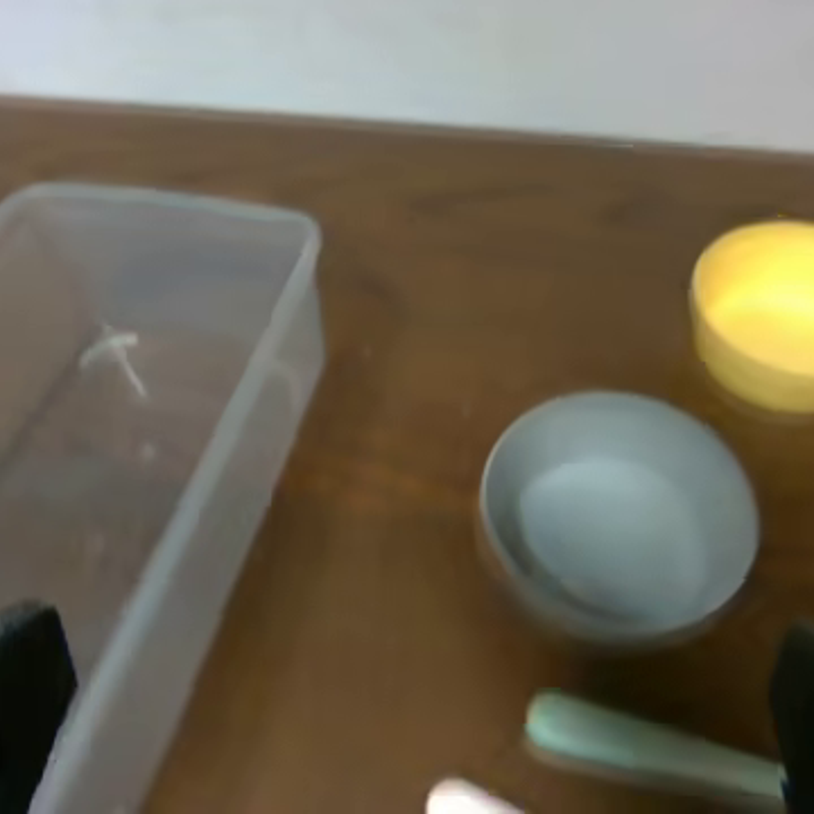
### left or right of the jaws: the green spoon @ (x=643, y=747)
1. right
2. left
1.

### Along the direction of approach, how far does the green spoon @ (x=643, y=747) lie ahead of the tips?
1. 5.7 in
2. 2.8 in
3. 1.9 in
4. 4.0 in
1.

